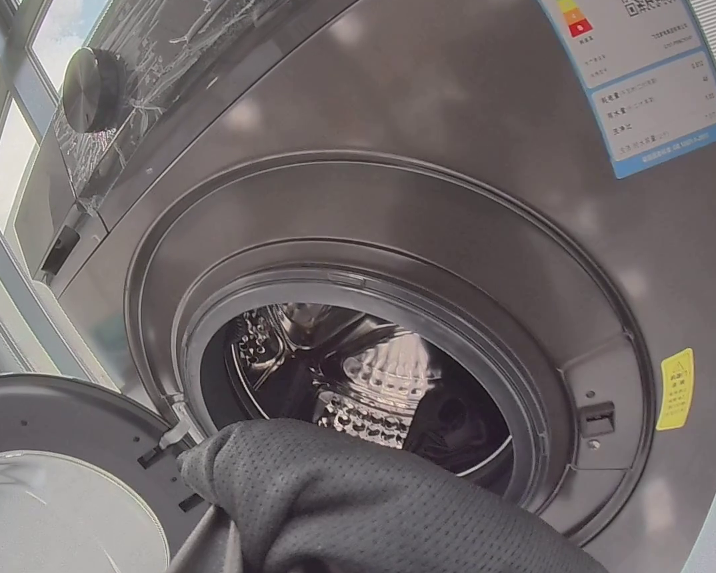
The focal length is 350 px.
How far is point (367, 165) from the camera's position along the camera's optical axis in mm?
171

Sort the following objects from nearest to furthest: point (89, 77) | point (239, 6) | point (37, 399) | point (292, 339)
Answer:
1. point (239, 6)
2. point (89, 77)
3. point (37, 399)
4. point (292, 339)

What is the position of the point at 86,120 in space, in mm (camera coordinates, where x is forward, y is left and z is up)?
(172, 172, 118)

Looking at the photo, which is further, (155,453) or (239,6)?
(155,453)

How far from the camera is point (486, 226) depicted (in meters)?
0.172

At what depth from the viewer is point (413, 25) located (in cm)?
13.4

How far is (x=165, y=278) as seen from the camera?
0.842 feet

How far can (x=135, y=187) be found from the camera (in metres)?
0.209

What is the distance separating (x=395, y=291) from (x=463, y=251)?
0.042m

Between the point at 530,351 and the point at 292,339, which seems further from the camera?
the point at 292,339

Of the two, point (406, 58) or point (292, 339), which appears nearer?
point (406, 58)

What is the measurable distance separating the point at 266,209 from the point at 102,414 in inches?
11.38

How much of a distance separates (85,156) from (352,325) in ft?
1.522

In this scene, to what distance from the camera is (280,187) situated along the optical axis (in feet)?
0.627

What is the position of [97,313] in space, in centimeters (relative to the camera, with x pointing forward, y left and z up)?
(30.7, 28.2, -2.7)

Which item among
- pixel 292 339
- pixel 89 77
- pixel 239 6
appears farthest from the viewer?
pixel 292 339

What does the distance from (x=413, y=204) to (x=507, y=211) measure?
0.149 ft

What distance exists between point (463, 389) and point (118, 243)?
371mm

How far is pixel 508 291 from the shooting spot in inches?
7.28

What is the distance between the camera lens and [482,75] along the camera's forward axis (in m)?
0.137

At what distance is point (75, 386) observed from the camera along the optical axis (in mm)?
279

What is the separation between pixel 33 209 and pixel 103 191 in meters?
0.151

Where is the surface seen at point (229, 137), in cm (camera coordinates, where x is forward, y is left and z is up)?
(17.7, 6.8, 8.5)
